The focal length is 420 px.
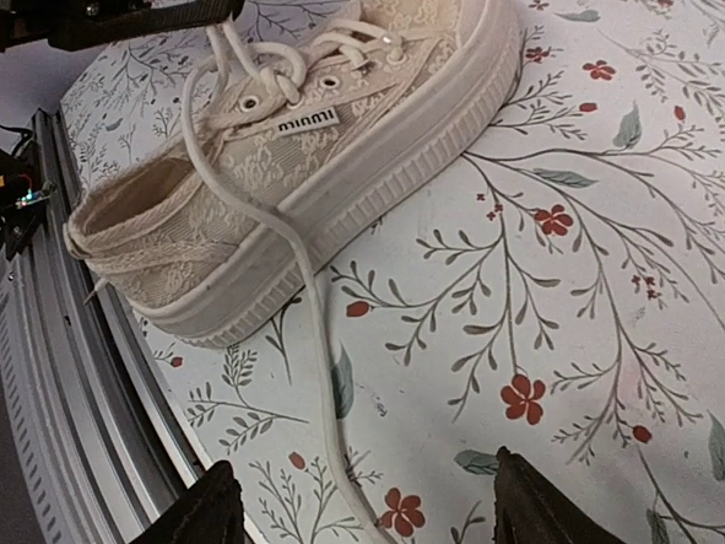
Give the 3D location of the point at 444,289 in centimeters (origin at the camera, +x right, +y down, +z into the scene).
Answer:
(3.3, 0.7, 16.8)

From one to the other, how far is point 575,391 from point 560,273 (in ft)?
0.152

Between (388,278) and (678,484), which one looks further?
(388,278)

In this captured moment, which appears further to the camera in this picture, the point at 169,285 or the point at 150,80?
the point at 150,80

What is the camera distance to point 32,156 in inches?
15.36

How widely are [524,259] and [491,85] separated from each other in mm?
80

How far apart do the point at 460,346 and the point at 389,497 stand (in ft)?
0.214

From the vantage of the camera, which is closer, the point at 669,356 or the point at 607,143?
the point at 669,356

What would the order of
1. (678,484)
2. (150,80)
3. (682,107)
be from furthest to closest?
(150,80) → (682,107) → (678,484)

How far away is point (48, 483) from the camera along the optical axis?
207mm

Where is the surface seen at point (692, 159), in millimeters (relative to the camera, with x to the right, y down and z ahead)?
(151, -51, 145)

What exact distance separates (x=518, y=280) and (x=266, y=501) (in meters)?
0.141

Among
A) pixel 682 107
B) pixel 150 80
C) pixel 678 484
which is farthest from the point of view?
pixel 150 80

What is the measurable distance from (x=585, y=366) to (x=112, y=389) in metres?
0.254

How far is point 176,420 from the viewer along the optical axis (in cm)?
20.0

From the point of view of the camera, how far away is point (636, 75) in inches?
6.65

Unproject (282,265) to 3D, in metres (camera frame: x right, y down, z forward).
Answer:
(-0.034, -0.003, 0.175)

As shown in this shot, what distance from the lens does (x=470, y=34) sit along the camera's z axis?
0.156 meters

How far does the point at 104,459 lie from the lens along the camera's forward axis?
19.8cm

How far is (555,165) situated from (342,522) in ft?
0.578

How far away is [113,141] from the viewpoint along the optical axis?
12.54 inches

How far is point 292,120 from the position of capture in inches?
5.91

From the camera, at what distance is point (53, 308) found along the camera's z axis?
0.876ft
